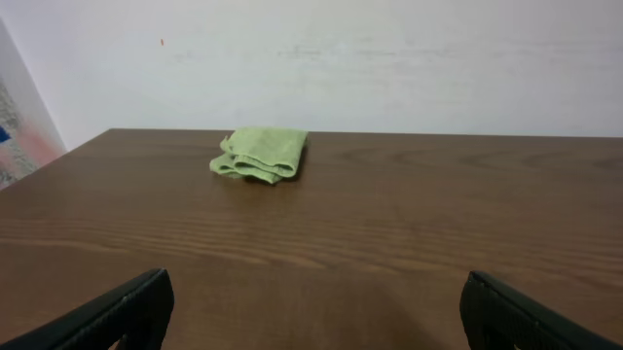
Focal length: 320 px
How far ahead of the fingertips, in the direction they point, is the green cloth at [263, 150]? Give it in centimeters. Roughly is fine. 38 cm
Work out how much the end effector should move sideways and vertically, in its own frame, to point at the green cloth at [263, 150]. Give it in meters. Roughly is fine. left: 0.08 m and down: 0.10 m
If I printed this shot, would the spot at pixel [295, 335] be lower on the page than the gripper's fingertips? yes
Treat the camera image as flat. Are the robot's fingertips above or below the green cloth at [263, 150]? below
